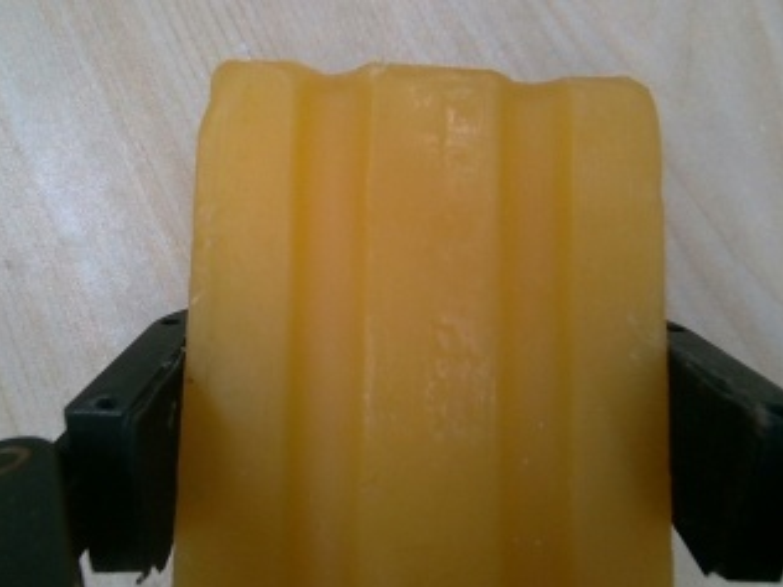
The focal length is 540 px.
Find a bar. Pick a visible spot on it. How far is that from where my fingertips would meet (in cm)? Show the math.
Where the fingertips would meet: at (401, 328), depth ~ 11.2 cm
Bar: at (429, 308), depth ~ 7.4 cm
Forward = object depth - fingertip depth = 7.4 - 11.2 = -3.8 cm
Right of the fingertips ~ 0.1 cm
Down from the fingertips ~ -0.5 cm
Straight-line distance = sqrt(forward**2 + right**2 + down**2) = sqrt((-3.8)**2 + 0.1**2 + (-0.5)**2) = 3.8 cm
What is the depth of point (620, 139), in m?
0.078
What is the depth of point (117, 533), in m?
0.067
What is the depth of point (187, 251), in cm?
10.9
